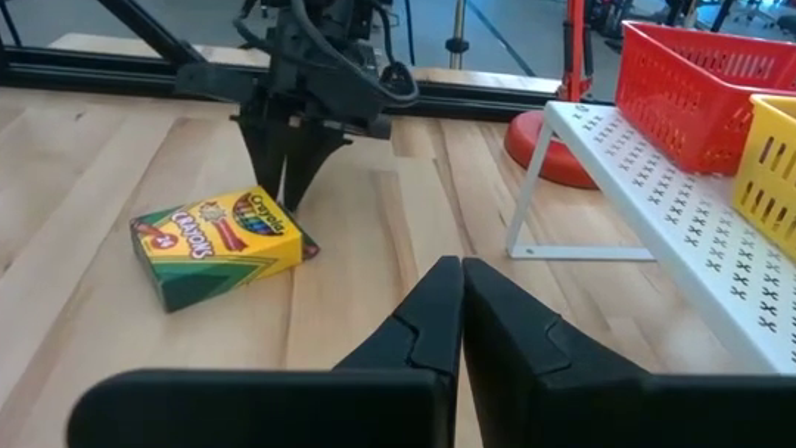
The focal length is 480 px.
In this picture, how far from the camera is the yellow-and-green crayon box? Answer in a sentence.

It's roughly 12.9 inches from the lens.

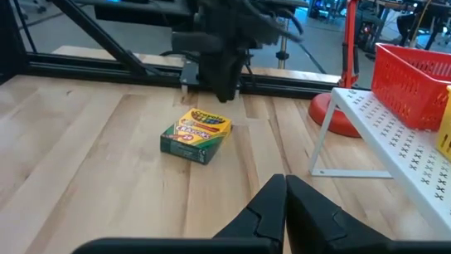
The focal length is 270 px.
In this picture, how far from the camera is the yellow-and-green crayon box? Answer in a sentence.

It's roughly 15.1 inches from the lens.

